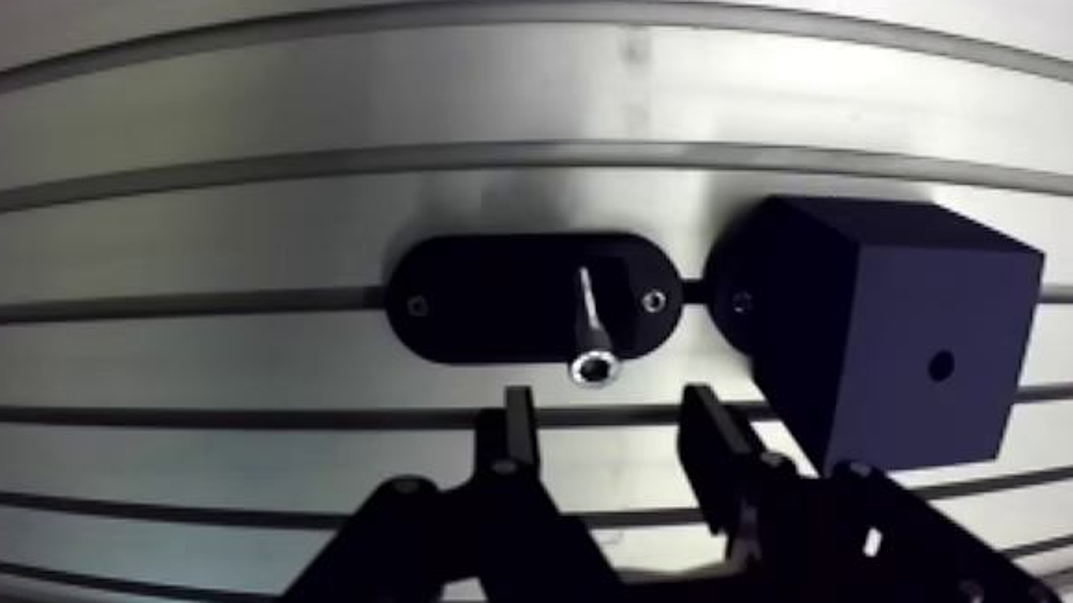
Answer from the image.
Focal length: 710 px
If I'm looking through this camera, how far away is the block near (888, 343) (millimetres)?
about 183 mm

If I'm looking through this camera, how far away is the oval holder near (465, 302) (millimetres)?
about 239 mm

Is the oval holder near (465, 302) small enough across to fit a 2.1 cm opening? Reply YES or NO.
NO

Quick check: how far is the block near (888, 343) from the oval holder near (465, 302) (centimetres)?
about 13.7 cm

